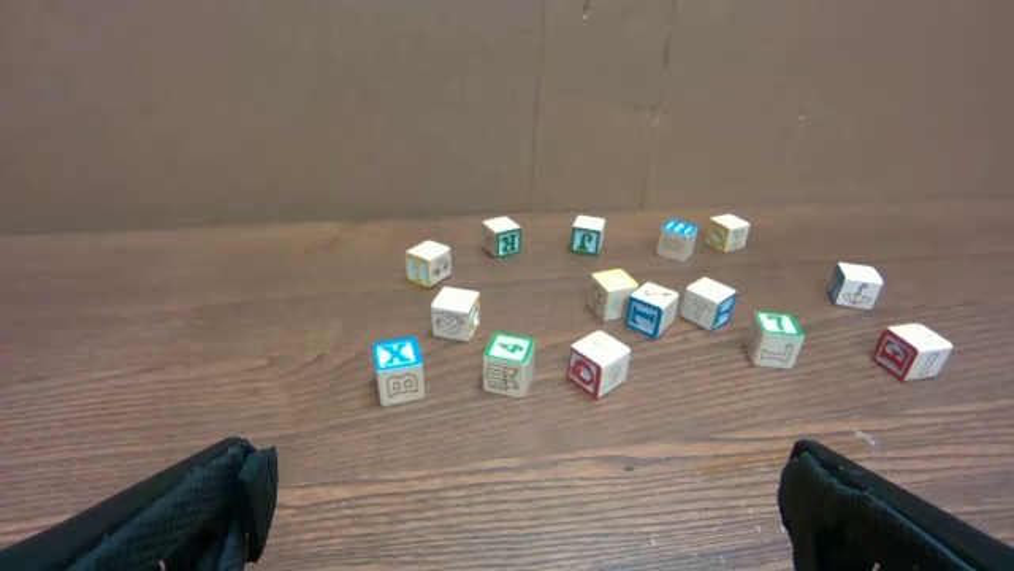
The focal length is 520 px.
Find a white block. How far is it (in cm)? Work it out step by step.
Location: (455, 302)
Edge pixels: (455, 287), (455, 338)
Size in the image = 338 - 287 = 51 px
Physical size ≈ 4.0 cm
Distance = focal length · physical size / size in the image = 520 · 4.0 / 51 = 40.8 cm
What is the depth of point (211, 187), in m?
0.584
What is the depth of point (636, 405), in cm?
35.1
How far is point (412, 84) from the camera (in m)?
0.556
